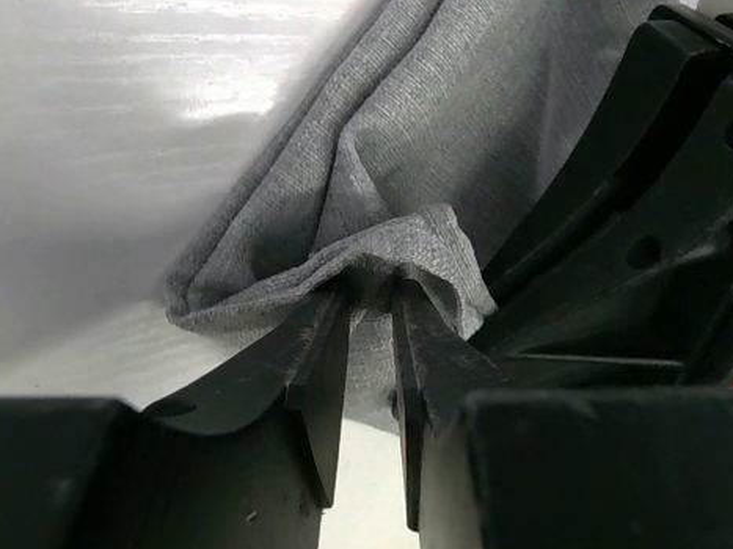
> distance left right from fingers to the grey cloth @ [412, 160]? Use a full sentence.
The arm's lateral step to align the jaws with the grey cloth is 1.1 centimeters to the right.
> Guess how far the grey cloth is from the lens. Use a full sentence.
The camera is separated from the grey cloth by 17.6 centimeters.
